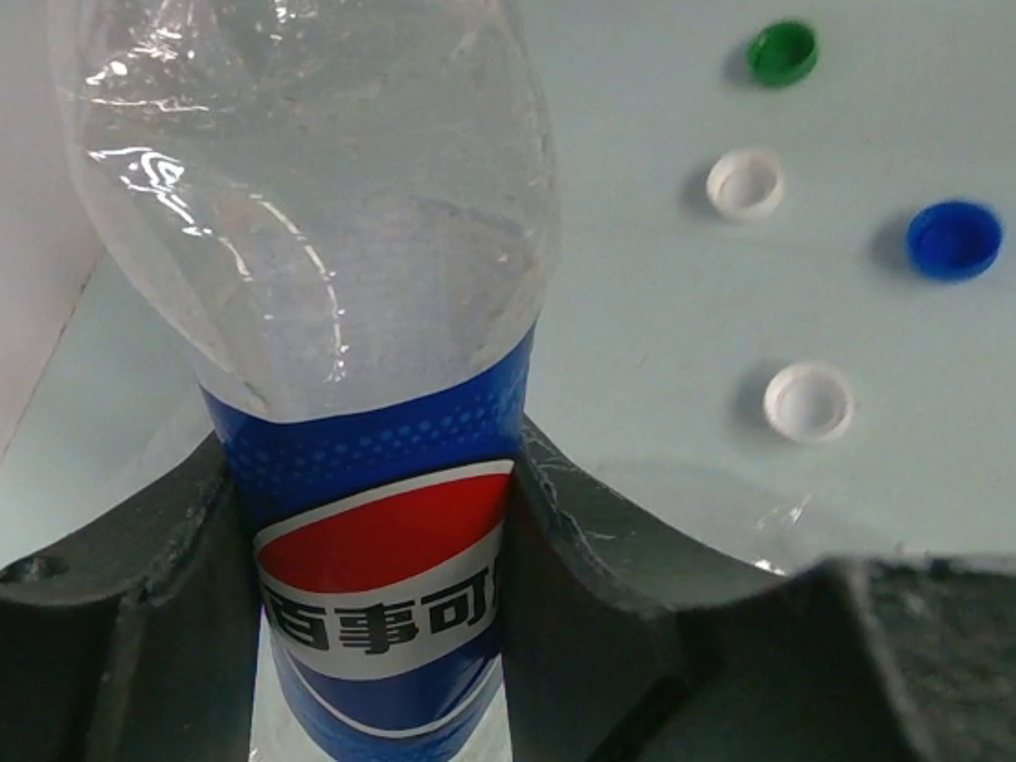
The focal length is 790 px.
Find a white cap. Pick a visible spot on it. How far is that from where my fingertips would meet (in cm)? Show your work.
Where the fingertips would meet: pixel (387, 417), depth ≈ 14.9 cm
White cap: pixel (743, 184), depth ≈ 35.9 cm
Forward = object depth - fingertip depth = 35.9 - 14.9 = 21.0 cm
Right of the fingertips ≈ 15.9 cm
Down from the fingertips ≈ -8.1 cm
Distance = √(forward² + right² + down²) = √(21.0² + 15.9² + (-8.1)²) = 27.6 cm
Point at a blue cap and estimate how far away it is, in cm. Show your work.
Position in the image: (954, 230)
Edge pixels: (954, 201), (954, 280)
Span in the image = 280 - 201 = 79 px
True span ≈ 3.1 cm
Distance = focal length × true span / span in the image = 790 × 3.1 / 79 = 31.0 cm
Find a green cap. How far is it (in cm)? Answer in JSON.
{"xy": [781, 54], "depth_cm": 37.0}
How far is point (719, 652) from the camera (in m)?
0.044
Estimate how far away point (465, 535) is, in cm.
10.4
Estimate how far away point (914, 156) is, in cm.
32.6
